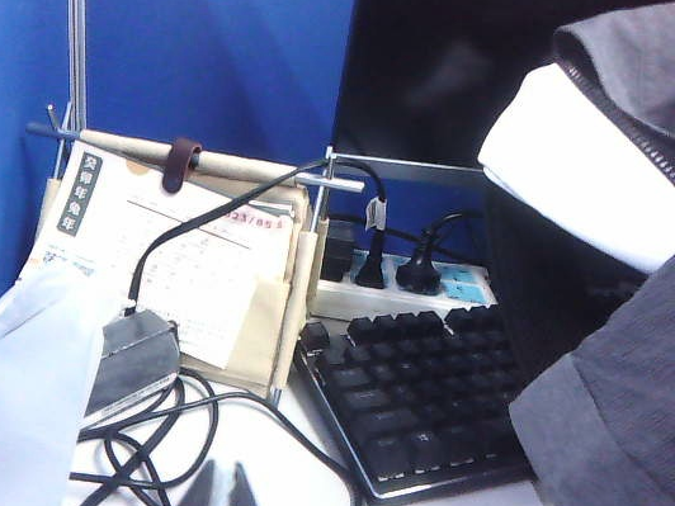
[request] From the TCP, which is closer: the black keyboard at (423, 391) or the power strip at (373, 301)?
[reply] black keyboard
[request] Which way is the gray clothes at (612, 441), left or right of the gripper jaws?
[reply] right
